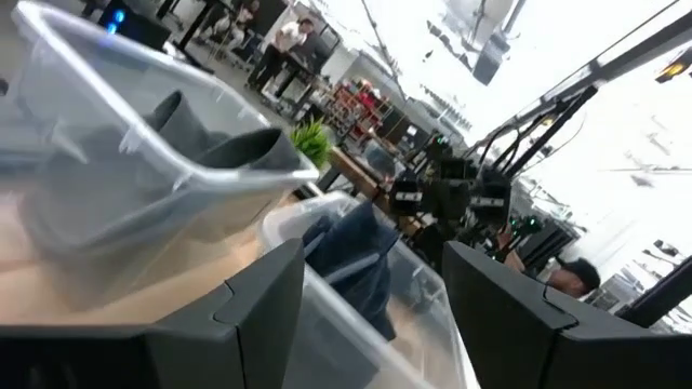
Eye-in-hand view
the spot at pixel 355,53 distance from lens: 554.1 centimetres
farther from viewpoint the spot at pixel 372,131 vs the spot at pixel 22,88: the spot at pixel 372,131
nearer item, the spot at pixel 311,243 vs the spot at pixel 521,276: the spot at pixel 521,276
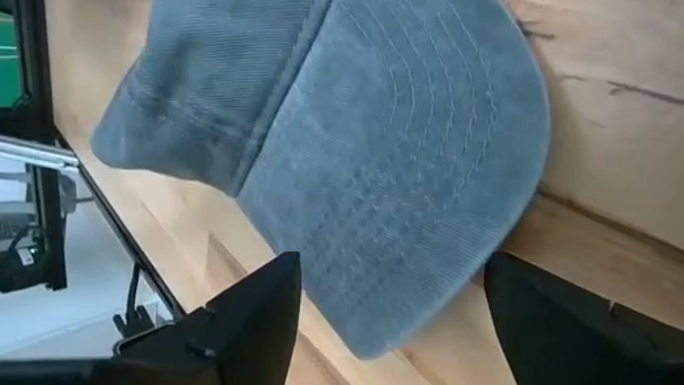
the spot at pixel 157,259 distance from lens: 37.3 centimetres
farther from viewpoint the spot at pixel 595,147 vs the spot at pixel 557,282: the spot at pixel 595,147
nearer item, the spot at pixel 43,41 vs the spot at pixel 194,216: the spot at pixel 194,216
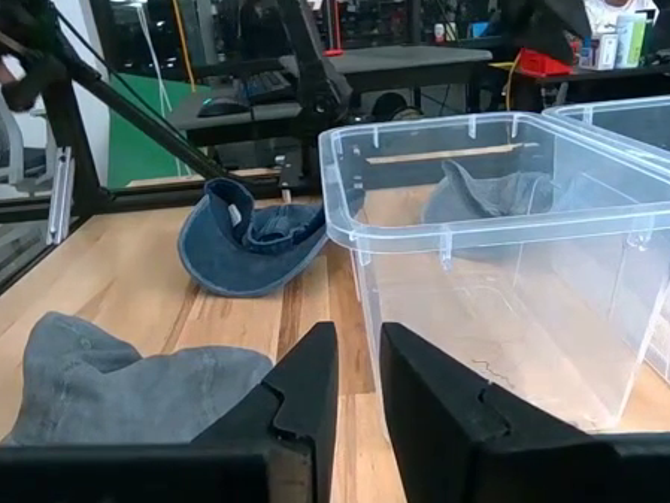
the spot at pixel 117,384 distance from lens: 25.8 centimetres
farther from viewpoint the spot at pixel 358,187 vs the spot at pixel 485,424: the spot at pixel 358,187
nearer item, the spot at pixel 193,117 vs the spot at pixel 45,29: the spot at pixel 45,29
